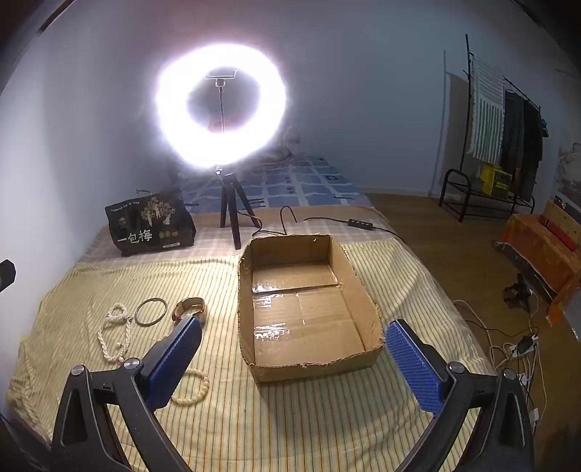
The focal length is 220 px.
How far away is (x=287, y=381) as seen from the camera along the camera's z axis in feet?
0.838

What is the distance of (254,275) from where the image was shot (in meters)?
0.425

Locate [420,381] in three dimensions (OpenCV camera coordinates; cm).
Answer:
(5.2, 5.2, 6.8)

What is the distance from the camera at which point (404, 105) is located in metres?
1.424

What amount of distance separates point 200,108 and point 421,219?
1583 mm

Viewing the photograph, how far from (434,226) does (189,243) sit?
61.45 inches

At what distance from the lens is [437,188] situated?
1.874m

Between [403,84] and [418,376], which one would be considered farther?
[403,84]

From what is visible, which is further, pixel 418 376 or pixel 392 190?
pixel 392 190

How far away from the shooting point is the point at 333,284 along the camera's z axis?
40.2 centimetres

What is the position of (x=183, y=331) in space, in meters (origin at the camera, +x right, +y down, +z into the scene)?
(-0.049, 0.036, 0.089)

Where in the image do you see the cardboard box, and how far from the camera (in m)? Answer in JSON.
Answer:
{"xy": [363, 291], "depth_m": 0.312}

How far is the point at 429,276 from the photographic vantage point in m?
0.412

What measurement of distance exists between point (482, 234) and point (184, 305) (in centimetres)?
197.8

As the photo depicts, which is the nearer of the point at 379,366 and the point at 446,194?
the point at 379,366

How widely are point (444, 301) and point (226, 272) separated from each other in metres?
0.447

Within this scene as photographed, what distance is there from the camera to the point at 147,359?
0.219 feet

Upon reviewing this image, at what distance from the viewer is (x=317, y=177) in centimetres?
112.6
